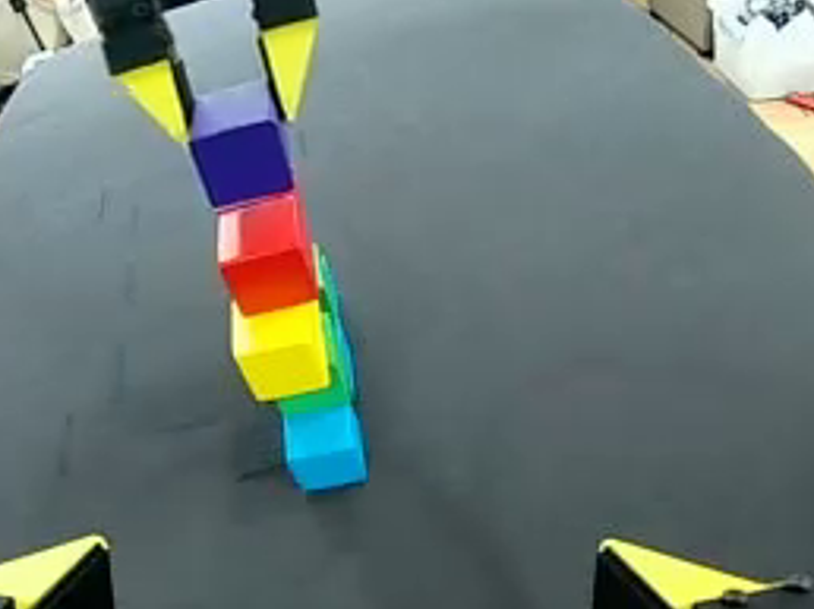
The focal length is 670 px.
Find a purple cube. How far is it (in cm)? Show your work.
Position in the image: (238, 134)
Edges: (192, 157), (284, 132)
Size in pixels = √((284 − 192)² + (157 − 132)²) = 95 px
Real size ≈ 3.2 cm
Distance = focal length × real size / size in pixels = 670 × 3.2 / 95 = 22.6 cm
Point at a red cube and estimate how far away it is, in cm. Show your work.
Position in the image: (266, 247)
Edges: (222, 267), (310, 242)
Size in pixels = √((310 − 222)² + (267 − 242)²) = 91 px
Real size ≈ 3.3 cm
Distance = focal length × real size / size in pixels = 670 × 3.3 / 91 = 24.3 cm
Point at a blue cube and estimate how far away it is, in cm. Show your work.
Position in the image: (323, 437)
Edges: (285, 456), (359, 443)
Size in pixels = √((359 − 285)² + (456 − 443)²) = 75 px
Real size ≈ 3.2 cm
Distance = focal length × real size / size in pixels = 670 × 3.2 / 75 = 28.6 cm
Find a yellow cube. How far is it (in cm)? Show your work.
Position in the image: (279, 348)
Edges: (235, 354), (327, 347)
Size in pixels = √((327 − 235)² + (354 − 347)²) = 92 px
Real size ≈ 3.4 cm
Distance = focal length × real size / size in pixels = 670 × 3.4 / 92 = 24.8 cm
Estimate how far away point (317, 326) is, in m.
0.248
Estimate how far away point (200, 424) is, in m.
0.336
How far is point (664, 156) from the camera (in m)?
0.407
